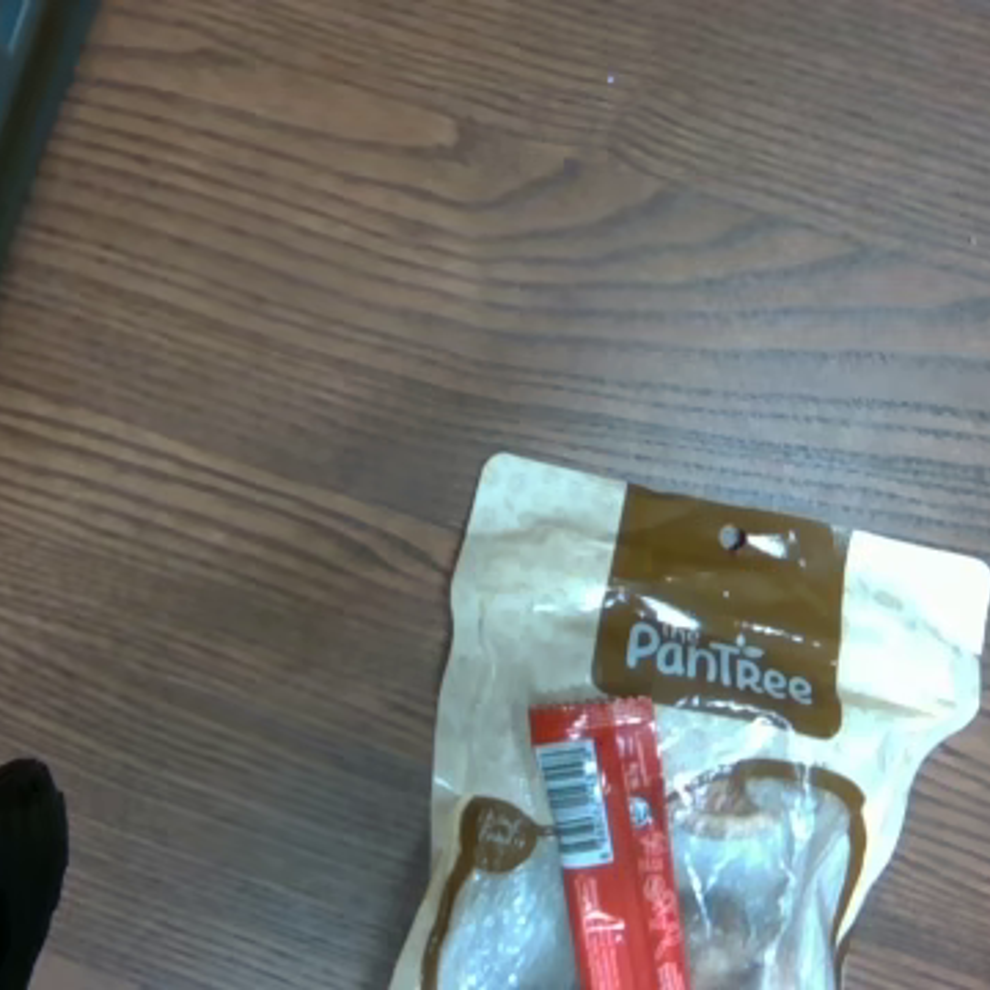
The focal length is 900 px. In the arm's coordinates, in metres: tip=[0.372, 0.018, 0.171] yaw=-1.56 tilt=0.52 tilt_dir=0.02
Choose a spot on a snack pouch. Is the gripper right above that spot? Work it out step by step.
Snack pouch: pixel (790, 631)
Spot straight below the gripper: (523, 653)
Offset right in the picture ~ 0.077 m
Offset up in the picture ~ 0.007 m
Picture right, in the arm's axes = (cos(yaw), sin(yaw)) = (cos(-1.56), sin(-1.56)) = (0.011, -1.000)
Picture up, in the arm's axes = (-sin(yaw), cos(yaw)) = (1.000, 0.011)
Move = offset right * picture right + offset up * picture up = 0.077 * (0.011, -1.000) + 0.007 * (1.000, 0.011) = (0.008, -0.077) m
Goal = tip + move = (0.372, 0.018) + (0.008, -0.077) = (0.380, -0.059) m
Distance to move = sqrt(0.008**2 + (-0.077)**2) = 0.077 m
Lined up (within 0.02 m)? 0.077 >= 0.02, so no
